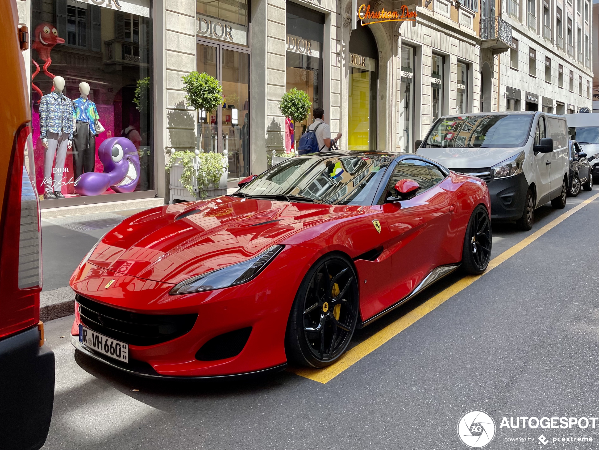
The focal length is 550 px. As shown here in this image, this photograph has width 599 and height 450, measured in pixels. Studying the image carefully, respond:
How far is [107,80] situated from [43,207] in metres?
2.57

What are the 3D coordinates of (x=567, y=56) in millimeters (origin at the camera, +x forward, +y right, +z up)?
(42906, 21050, 13243)

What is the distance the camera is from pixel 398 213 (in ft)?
13.7

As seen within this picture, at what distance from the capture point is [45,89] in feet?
28.8

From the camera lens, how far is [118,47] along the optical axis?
9.84m

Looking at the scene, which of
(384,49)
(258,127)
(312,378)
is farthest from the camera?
(384,49)

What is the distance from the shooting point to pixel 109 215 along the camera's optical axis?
9047mm

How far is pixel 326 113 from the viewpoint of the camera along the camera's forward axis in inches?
579

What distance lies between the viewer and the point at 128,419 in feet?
9.05

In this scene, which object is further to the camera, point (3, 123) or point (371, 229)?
point (371, 229)

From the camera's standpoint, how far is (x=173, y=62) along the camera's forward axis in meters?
10.4

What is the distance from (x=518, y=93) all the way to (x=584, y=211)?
77.6ft

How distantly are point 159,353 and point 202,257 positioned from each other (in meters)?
0.56

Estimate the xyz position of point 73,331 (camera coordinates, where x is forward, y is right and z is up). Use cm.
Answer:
(336, -139, -65)

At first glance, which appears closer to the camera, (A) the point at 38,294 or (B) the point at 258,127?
(A) the point at 38,294

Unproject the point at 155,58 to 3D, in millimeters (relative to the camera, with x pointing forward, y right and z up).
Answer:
(10320, -2720, 3136)

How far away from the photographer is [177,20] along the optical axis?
34.2 ft

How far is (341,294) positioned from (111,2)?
842 cm

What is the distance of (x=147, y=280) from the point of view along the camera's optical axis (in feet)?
9.64

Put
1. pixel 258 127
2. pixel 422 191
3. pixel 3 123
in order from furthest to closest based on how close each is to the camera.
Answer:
pixel 258 127
pixel 422 191
pixel 3 123

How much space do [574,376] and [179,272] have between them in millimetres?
2385

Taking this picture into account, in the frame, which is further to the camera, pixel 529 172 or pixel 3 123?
pixel 529 172

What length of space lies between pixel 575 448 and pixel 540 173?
282 inches
